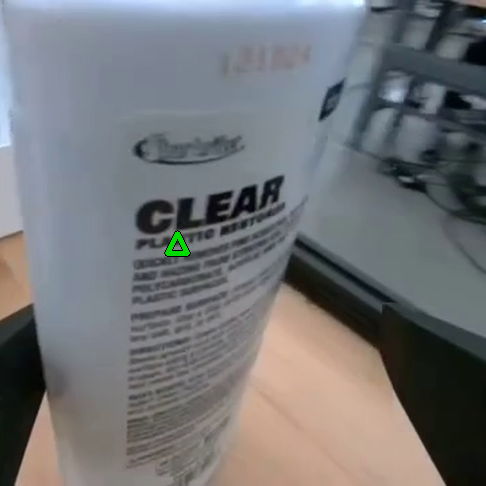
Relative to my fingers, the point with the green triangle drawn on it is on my left.
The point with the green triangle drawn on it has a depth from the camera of 6.3cm.
